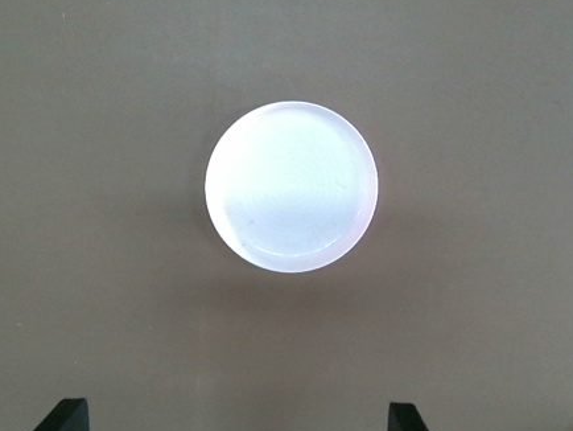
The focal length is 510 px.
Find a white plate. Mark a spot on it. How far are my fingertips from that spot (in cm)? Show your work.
Where the fingertips would meet: pixel (242, 414), depth ~ 16.4 cm
White plate: pixel (292, 183), depth ~ 56.2 cm
Ahead = object depth - fingertip depth = 56.2 - 16.4 = 39.8 cm
Right of the fingertips ~ 2.8 cm
Down from the fingertips ~ -10.9 cm
Total distance = sqrt(ahead**2 + right**2 + down**2) = sqrt(39.8**2 + 2.8**2 + (-10.9)**2) = 41.4 cm
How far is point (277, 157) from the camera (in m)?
0.555
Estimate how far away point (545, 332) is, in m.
0.606
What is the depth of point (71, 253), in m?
0.581
